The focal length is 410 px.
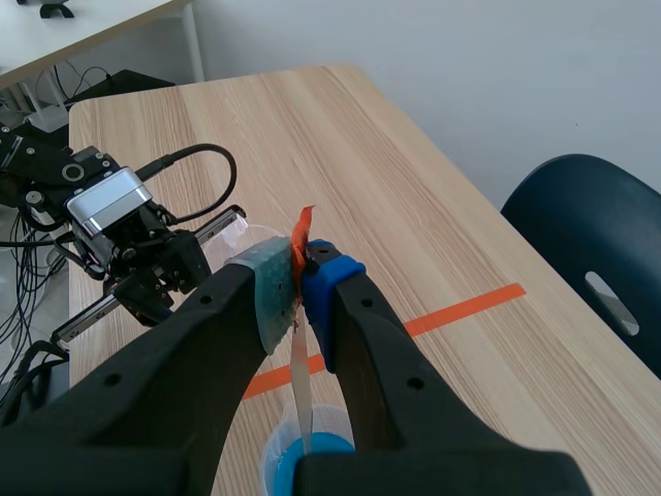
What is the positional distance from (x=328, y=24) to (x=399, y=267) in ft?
2.800

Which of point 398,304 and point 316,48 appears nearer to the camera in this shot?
point 398,304

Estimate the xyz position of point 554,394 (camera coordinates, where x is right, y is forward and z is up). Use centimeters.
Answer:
(23.4, 43.2, -16.0)

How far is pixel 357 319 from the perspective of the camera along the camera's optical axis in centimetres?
8.3

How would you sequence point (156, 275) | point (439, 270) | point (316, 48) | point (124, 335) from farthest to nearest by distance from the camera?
point (316, 48) > point (439, 270) > point (124, 335) > point (156, 275)

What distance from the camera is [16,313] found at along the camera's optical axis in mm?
1301

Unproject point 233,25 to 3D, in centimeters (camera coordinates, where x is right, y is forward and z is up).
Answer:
(-32.5, 126.4, 69.6)

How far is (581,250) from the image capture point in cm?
60.3

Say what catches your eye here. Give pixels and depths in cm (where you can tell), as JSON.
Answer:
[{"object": "desk", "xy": [309, 123], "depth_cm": 75.7}, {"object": "thin plate", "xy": [298, 386]}, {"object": "orange strip", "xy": [303, 228]}, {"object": "dark chair", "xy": [593, 237], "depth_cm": 58.6}]

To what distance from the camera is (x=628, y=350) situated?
469 millimetres

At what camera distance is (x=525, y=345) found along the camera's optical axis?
0.469 metres

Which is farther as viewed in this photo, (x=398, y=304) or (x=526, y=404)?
(x=398, y=304)

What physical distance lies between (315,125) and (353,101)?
0.118 m

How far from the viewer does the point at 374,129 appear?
0.752 meters

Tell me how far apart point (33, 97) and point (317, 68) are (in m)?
1.139

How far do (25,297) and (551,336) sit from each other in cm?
156.9

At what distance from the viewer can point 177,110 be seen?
77.4cm

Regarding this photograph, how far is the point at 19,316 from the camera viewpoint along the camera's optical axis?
129.9cm
